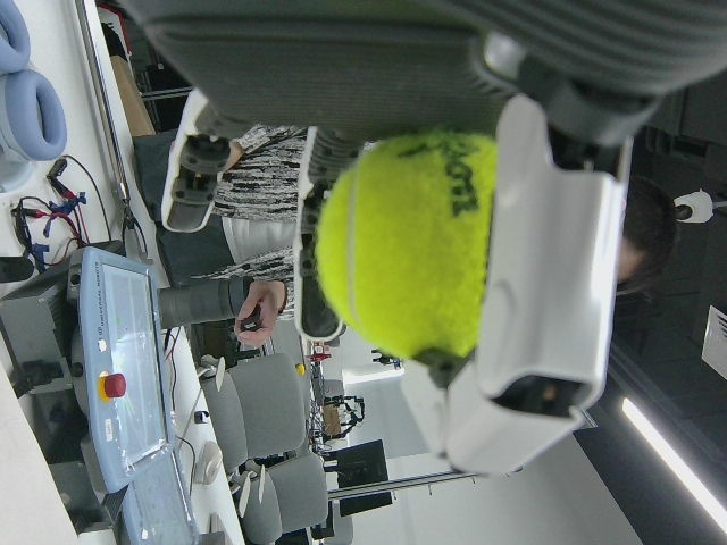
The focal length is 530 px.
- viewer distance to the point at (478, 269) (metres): 0.110
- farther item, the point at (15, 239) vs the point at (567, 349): point at (15, 239)
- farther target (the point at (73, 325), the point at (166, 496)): point at (166, 496)
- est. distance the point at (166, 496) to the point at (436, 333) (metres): 0.968
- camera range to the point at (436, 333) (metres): 0.115
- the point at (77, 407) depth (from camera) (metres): 0.668
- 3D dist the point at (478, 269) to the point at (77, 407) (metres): 0.703
